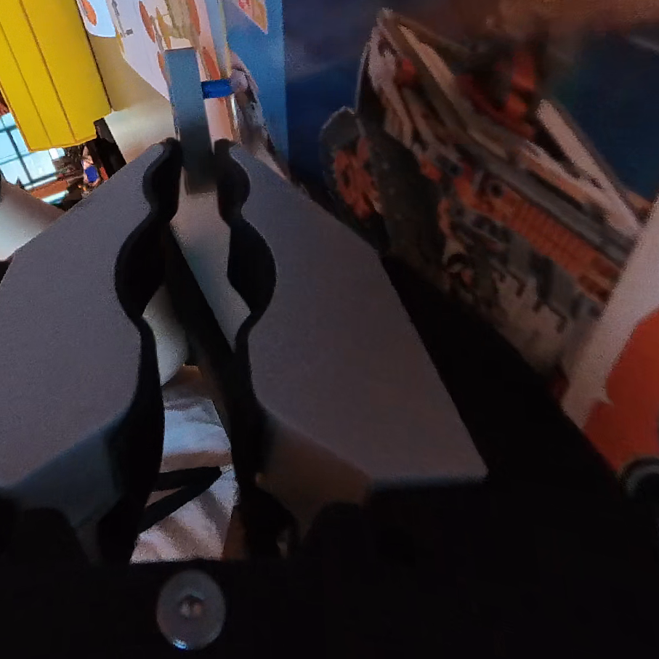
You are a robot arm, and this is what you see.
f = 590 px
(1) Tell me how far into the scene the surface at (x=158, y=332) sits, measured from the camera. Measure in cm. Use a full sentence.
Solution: The camera is separated from the surface at (x=158, y=332) by 47.2 cm.
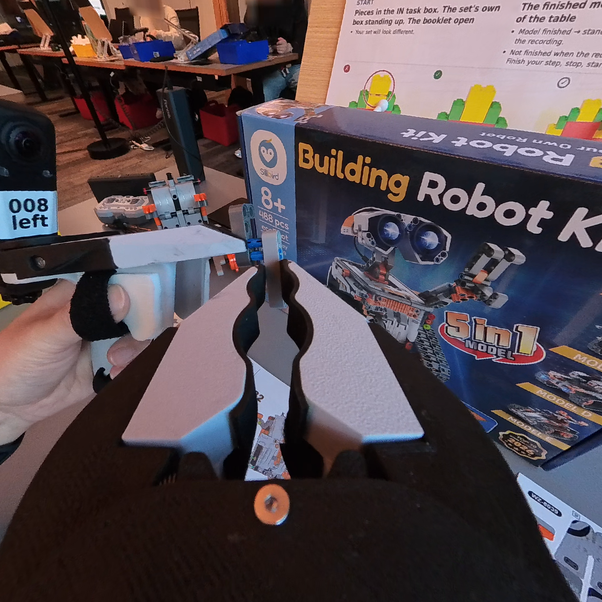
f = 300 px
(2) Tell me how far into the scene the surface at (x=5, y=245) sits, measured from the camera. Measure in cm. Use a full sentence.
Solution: The camera is separated from the surface at (x=5, y=245) by 15.2 cm.
